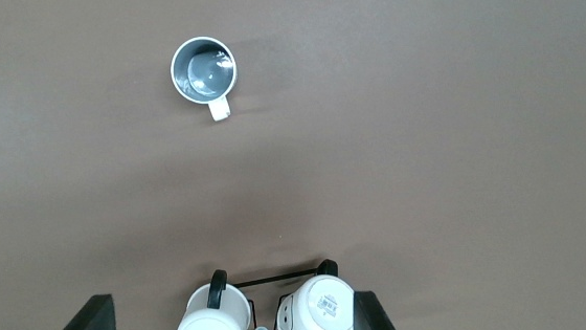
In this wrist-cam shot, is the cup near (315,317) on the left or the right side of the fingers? It's right for the cup near (315,317).
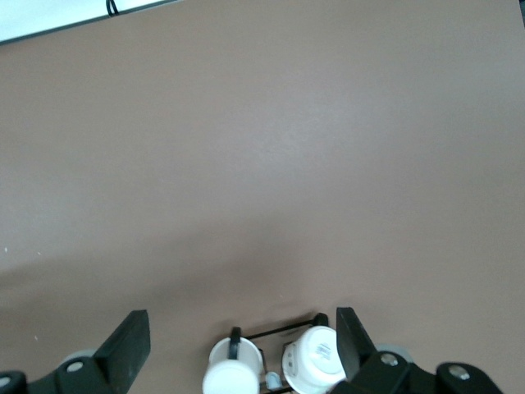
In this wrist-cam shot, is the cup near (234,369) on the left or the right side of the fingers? It's left for the cup near (234,369).
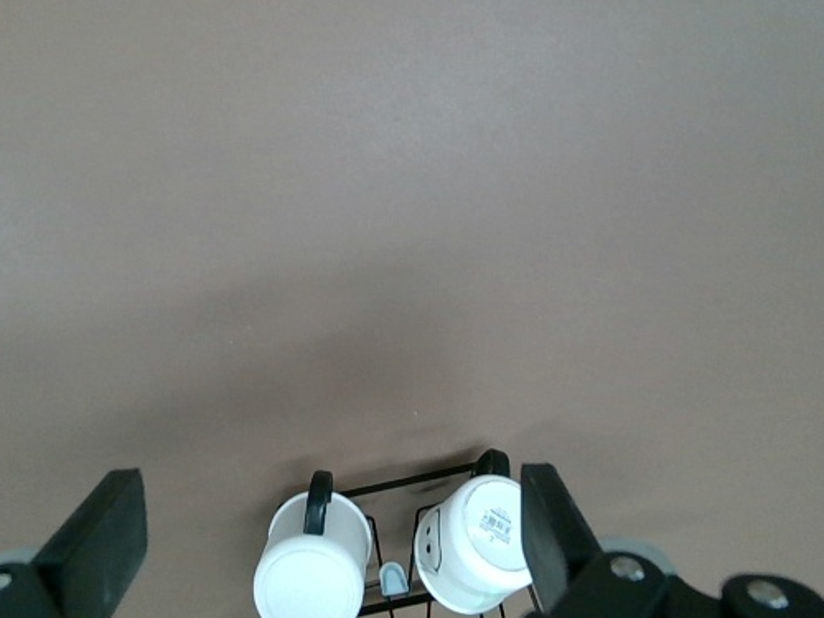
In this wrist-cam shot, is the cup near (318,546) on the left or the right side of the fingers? It's left for the cup near (318,546).
